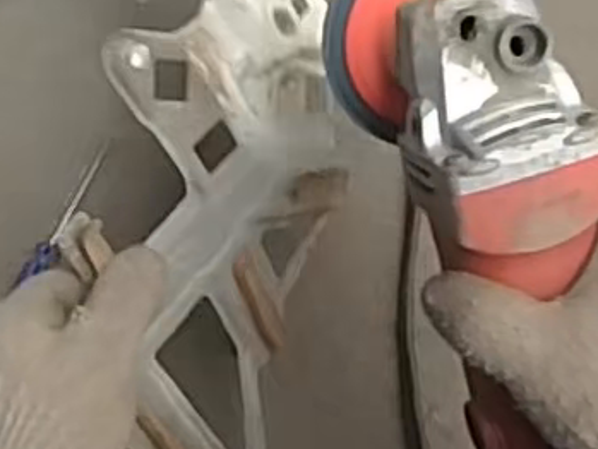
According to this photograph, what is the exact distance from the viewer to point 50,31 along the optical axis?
59.8cm

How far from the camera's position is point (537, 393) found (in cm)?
38.1

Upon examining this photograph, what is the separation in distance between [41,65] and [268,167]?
0.17m

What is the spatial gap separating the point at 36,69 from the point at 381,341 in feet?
0.81

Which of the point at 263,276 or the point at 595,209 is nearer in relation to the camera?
the point at 595,209

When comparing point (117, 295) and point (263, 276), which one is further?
point (263, 276)

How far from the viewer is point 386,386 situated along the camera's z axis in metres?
0.59

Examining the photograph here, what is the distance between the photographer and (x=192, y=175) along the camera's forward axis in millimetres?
490

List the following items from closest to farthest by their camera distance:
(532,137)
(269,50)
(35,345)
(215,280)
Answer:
(532,137) → (35,345) → (215,280) → (269,50)

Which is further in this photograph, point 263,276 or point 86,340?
point 263,276

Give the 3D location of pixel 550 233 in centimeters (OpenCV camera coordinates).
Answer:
(9.1, 0.3, 38.8)

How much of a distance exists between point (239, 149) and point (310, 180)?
0.04 metres

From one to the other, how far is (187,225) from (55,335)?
0.288ft

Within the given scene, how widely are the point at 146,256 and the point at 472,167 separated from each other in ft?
0.54

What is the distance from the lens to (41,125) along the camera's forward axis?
597 millimetres

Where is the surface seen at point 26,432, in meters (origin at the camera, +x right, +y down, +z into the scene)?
(-0.103, 0.079, 0.400)

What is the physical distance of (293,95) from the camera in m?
0.56

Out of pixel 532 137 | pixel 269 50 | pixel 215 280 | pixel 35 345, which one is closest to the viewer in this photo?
pixel 532 137

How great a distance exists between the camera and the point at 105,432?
16.36 inches

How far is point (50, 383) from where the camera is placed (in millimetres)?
411

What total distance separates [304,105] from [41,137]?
15.3 cm

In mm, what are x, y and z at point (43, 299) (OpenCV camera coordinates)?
(-108, 31, 445)

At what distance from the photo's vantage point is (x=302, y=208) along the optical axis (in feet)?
1.69
